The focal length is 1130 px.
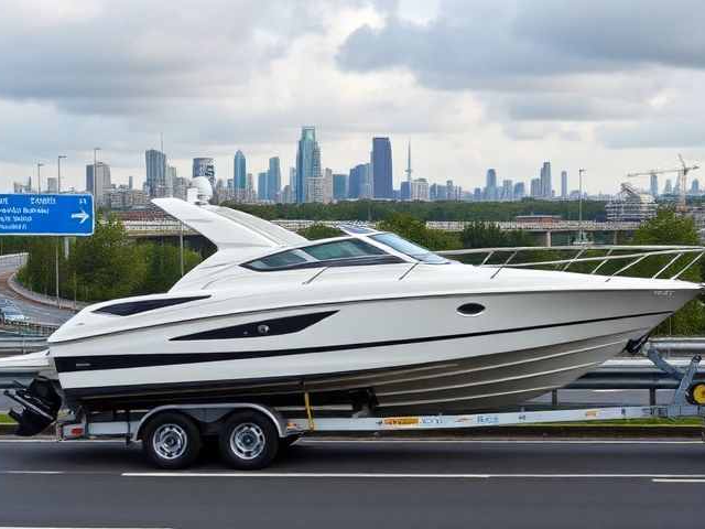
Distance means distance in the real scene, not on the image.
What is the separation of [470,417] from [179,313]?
3226 millimetres

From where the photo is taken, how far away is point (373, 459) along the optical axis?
12.6 metres

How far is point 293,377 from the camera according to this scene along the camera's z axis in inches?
458

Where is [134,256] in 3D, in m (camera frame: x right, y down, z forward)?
(-9.22, -0.35, 47.86)

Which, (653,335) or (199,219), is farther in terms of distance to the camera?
(653,335)

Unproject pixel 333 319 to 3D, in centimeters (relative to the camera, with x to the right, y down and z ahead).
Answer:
(-20, 56, 1157)

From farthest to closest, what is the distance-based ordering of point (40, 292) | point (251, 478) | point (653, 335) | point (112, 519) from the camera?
point (40, 292) > point (653, 335) > point (251, 478) > point (112, 519)

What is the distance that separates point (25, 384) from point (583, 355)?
764cm

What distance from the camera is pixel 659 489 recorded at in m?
10.6

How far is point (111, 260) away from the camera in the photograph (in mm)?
45204

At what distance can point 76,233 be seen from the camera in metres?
27.7

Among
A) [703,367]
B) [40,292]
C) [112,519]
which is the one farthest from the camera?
[40,292]

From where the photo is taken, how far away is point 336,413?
1205 cm

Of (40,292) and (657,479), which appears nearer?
(657,479)

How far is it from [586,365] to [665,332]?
29.3 m

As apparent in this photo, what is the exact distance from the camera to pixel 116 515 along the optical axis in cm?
980

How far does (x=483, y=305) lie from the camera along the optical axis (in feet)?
37.8

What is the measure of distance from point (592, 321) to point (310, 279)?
2.99m

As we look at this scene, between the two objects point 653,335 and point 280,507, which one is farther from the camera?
point 653,335

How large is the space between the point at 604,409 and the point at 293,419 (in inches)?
128

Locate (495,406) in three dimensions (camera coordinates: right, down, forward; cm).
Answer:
(156, 155, 1237)

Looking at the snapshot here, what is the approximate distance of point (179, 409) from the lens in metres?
11.9

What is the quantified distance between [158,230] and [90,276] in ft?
11.0
